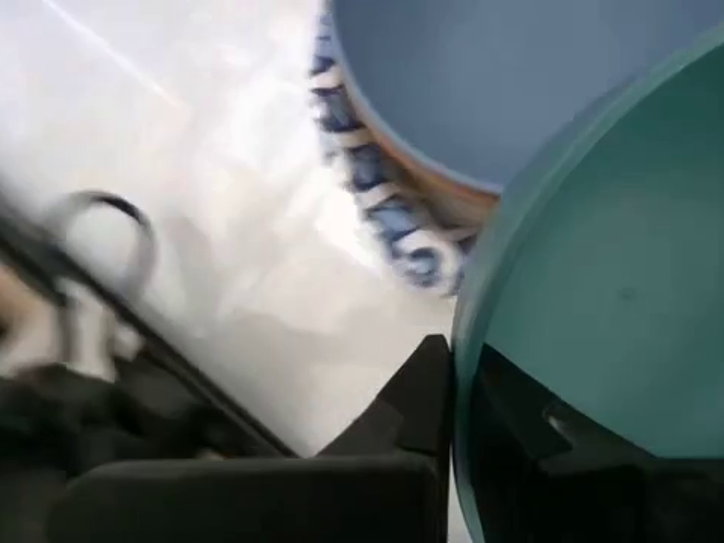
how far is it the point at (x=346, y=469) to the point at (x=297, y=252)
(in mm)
238 mm

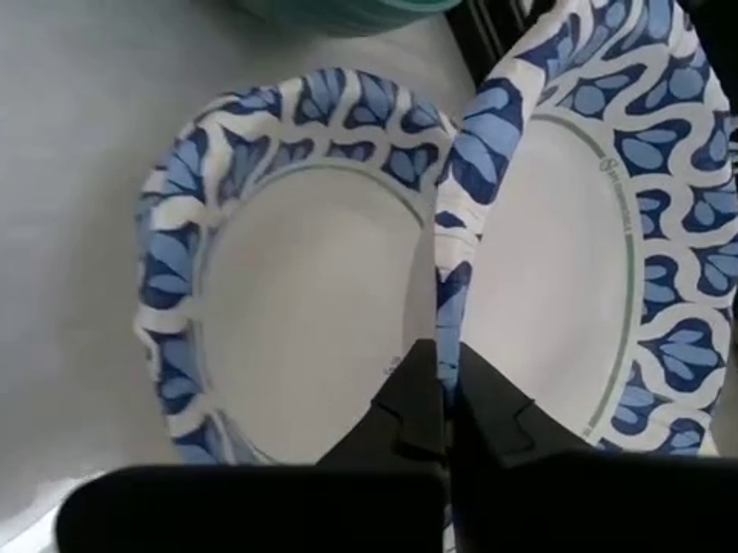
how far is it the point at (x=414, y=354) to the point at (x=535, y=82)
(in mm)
62 mm

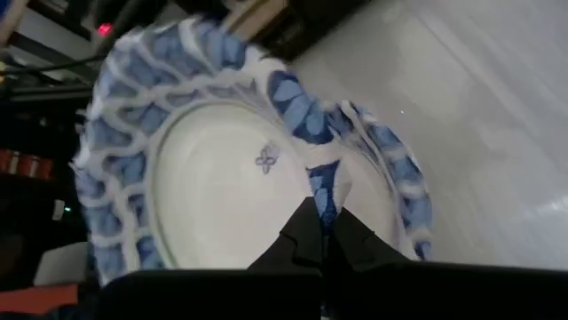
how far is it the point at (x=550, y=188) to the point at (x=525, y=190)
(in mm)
14 mm

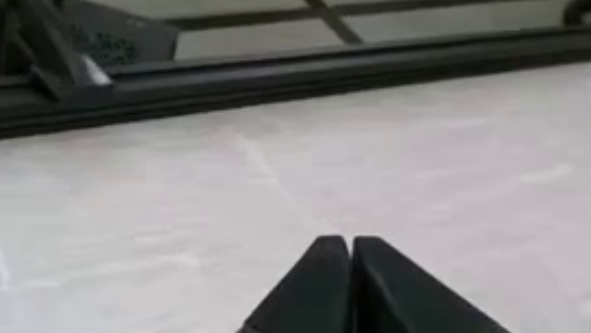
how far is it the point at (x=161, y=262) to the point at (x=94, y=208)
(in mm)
37 mm

